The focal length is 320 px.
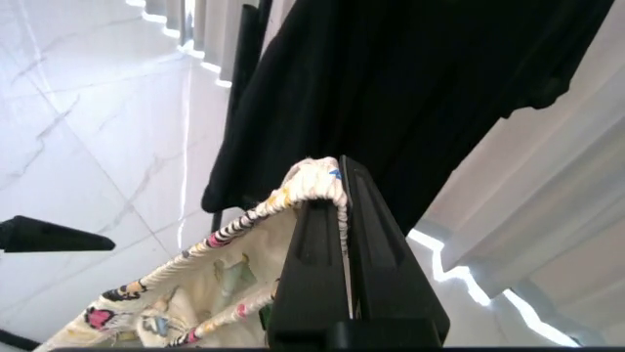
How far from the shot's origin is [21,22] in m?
1.482

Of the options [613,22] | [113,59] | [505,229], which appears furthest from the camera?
[113,59]

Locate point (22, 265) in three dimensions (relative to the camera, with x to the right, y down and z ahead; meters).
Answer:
(-0.735, 0.235, 0.804)

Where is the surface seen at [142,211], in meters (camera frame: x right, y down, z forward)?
(-0.535, 0.120, 1.013)

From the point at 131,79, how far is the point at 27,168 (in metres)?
0.621

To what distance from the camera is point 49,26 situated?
152.5 centimetres

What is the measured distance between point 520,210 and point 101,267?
127.8 cm

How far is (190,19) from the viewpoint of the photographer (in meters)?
1.696

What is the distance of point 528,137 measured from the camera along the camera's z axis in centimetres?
90.1

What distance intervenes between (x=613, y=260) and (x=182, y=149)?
1.510 m

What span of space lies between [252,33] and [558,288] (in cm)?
131.0

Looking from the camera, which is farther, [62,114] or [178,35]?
[178,35]

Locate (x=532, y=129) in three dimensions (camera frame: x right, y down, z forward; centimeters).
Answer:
(64.0, -12.7, 88.7)

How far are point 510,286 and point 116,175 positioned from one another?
150.5 centimetres

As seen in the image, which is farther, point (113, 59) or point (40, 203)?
point (113, 59)

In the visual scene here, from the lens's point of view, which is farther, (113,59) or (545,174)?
(113,59)

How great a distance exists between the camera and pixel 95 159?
1091 mm

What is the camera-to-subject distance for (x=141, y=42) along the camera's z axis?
65.77 inches

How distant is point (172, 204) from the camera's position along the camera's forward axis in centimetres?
106.4

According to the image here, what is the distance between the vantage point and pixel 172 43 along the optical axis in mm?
1750

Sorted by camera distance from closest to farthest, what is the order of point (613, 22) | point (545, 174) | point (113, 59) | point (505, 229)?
point (613, 22)
point (545, 174)
point (505, 229)
point (113, 59)

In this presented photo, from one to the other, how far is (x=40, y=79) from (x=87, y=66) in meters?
0.199

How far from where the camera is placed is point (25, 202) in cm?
91.5
